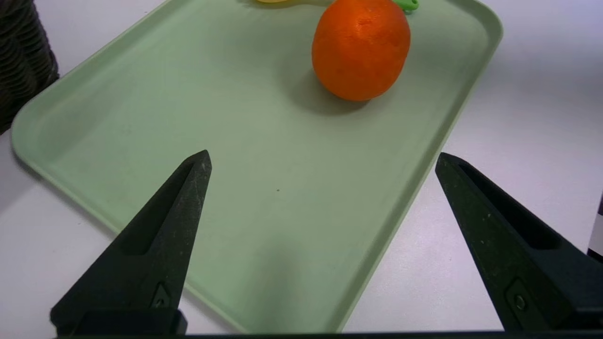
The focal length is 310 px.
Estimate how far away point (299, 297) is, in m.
0.202
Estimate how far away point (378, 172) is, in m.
0.243
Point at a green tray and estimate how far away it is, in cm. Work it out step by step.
Location: (199, 84)
Opposite edges: (121, 35), (413, 196)
Apparent span = sqrt((413 - 121)^2 + (196 - 35)^2) = 333 px
Actual span ≈ 27.3 cm
Depth = focal length * actual span / apparent span = 310 * 27.3 / 333 = 25.4 cm
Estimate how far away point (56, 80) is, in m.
0.235
